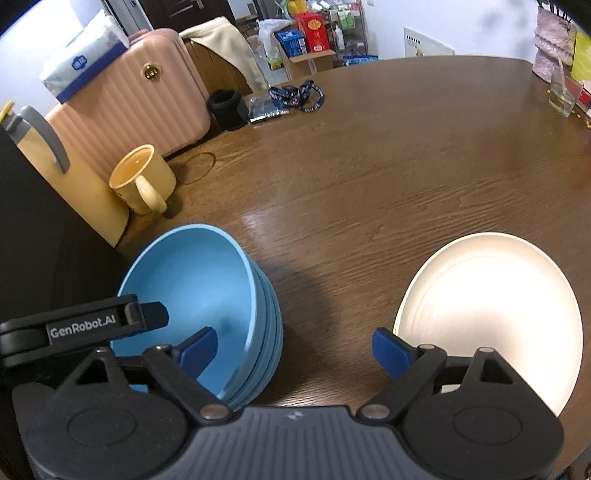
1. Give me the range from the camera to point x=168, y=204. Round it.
Approx. 0.40 m
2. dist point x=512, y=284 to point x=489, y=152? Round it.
Approx. 0.22 m
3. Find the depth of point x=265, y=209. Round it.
Approx. 0.35 m
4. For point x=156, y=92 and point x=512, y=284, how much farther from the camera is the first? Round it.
Approx. 0.12 m
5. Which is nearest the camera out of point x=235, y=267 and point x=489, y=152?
Point x=235, y=267
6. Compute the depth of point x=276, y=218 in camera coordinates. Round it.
Approx. 0.33 m
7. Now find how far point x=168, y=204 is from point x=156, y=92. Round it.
Approx. 0.19 m
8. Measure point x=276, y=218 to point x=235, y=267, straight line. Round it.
Approx. 0.13 m
